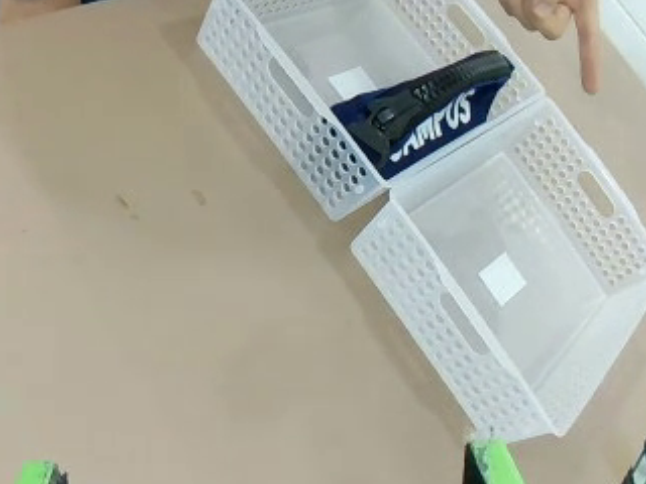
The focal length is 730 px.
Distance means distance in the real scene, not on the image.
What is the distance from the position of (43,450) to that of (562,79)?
760 millimetres

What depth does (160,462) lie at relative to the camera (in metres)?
0.405

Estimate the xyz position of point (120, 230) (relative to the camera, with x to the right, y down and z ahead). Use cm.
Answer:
(-13.1, -0.7, 46.1)

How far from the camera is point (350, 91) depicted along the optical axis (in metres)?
0.641

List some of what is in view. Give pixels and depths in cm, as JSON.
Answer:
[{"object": "pouch", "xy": [431, 107], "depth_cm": 56.3}, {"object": "counter", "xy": [13, 283], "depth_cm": 40.5}]

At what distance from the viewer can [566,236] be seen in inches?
28.44

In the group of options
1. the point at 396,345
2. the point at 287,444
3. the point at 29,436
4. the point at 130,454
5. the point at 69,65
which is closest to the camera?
the point at 29,436

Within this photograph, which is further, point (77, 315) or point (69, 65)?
point (69, 65)

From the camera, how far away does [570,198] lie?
709 mm

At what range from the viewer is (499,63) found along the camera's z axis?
0.650 meters

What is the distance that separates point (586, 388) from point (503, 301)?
0.406ft

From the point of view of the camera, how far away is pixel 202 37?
0.568 m

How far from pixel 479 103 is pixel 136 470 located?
1.518 feet

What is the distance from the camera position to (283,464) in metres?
0.448

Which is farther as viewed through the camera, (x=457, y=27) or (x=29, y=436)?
(x=457, y=27)

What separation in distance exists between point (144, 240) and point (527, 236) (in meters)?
0.384

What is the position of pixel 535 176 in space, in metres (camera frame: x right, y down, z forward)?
(0.218, -0.065, 0.724)

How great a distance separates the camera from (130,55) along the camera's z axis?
0.534 metres
